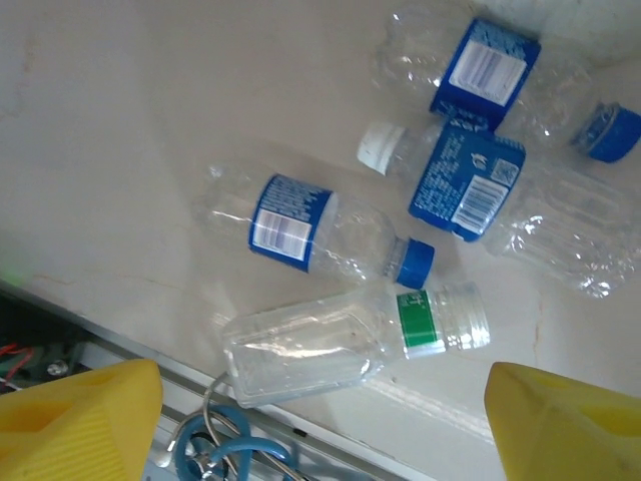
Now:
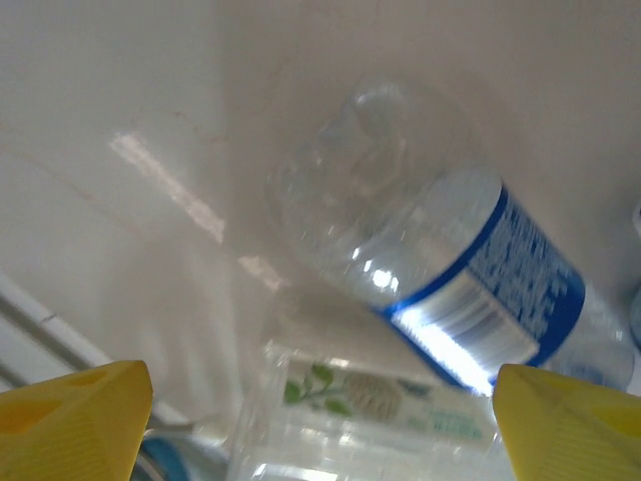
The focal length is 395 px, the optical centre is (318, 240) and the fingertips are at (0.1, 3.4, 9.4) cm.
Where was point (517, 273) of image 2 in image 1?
[285, 201]
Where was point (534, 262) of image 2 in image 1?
[294, 194]
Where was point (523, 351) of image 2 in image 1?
[304, 228]
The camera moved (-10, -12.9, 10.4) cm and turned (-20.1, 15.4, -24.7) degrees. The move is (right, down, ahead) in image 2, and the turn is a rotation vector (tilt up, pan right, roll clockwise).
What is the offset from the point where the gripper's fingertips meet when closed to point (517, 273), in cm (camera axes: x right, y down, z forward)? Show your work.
Same point in image 1: (285, 201)
Lens distortion: small
Corrected for the turn = (285, 201) rotated by (20.1, -15.4, 24.7) degrees = (222, 8)
Parallax in x = 222 − 517 = -295 px
Pixels from centre = 222 − 318 = -96 px
Depth = (focal length × move right − pixels from centre × move ahead) / parallax = (395 × (-10) − (-96) × 10.4) / (-295) = (-3950 − (-998.4)) / (-295) = -2951.6 / (-295) = 10.0 cm
Right of the camera = (x − centre x) × depth / focal length = (517 − 318) × 10.0 / 395 = 5.0 cm
Down from the camera = (y − centre y) × depth / focal length = (273 − 240) × 10.0 / 395 = 0.8 cm
From the fingertips = (right, down, depth) − fingertips = (5.0, 0.8, 10.0) − (0.1, 3.4, 9.4) = (4.9, -2.6, 0.6) cm
Would the fingertips close on that exact spot? no
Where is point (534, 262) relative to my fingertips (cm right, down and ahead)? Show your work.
Same point in image 1: (294, 194)
Lens distortion: small
Corrected for the turn = (294, 194) rotated by (20.1, -15.4, 24.7) degrees = (235, 6)
Parallax in x = 235 − 534 = -299 px
Pixels from centre = 235 − 318 = -83 px
Depth = (focal length × move right − pixels from centre × move ahead) / parallax = (395 × (-10) − (-83) × 10.4) / (-299) = (-3950 − (-863.2)) / (-299) = -3086.8 / (-299) = 10.3 cm
Right of the camera = (x − centre x) × depth / focal length = (534 − 318) × 10.3 / 395 = 5.6 cm
Down from the camera = (y − centre y) × depth / focal length = (262 − 240) × 10.3 / 395 = 0.6 cm
From the fingertips = (right, down, depth) − fingertips = (5.6, 0.6, 10.3) − (0.1, 3.4, 9.4) = (5.5, -2.8, 0.9) cm
Would the fingertips close on that exact spot? no
